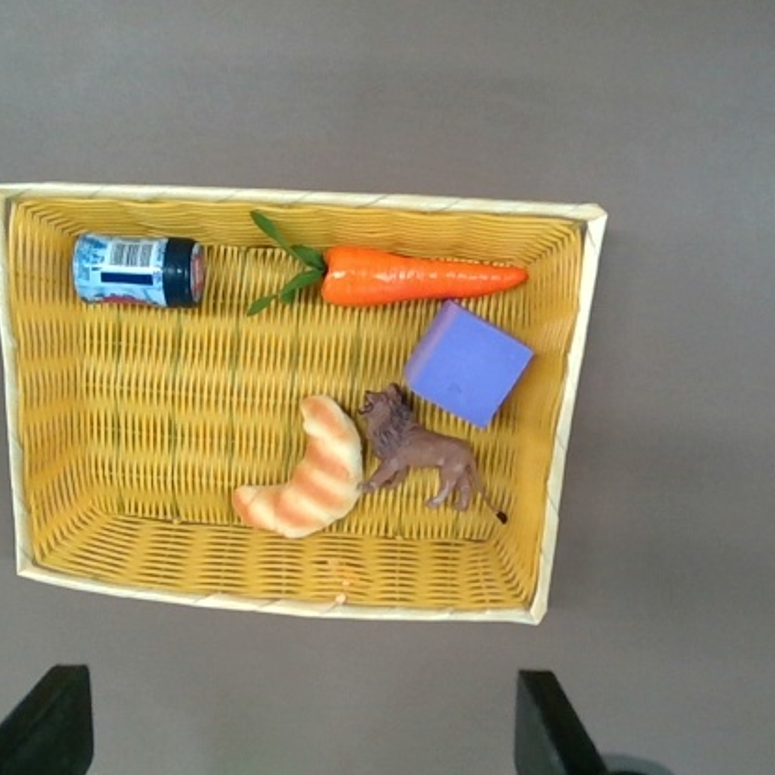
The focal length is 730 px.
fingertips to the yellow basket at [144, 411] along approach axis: 39.5 cm.
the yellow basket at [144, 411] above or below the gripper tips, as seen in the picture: Above.
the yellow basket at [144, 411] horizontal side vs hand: Left.
